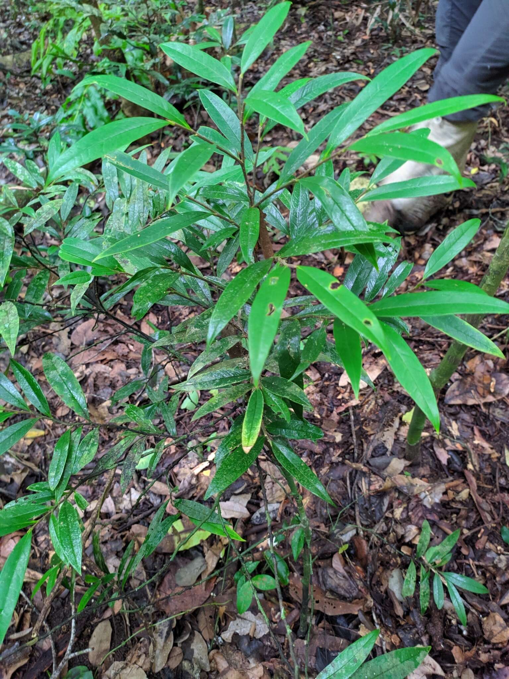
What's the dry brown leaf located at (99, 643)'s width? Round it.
3 cm
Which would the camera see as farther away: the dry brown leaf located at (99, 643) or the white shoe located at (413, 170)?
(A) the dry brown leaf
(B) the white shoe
B
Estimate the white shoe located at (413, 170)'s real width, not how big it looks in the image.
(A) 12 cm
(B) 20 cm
A
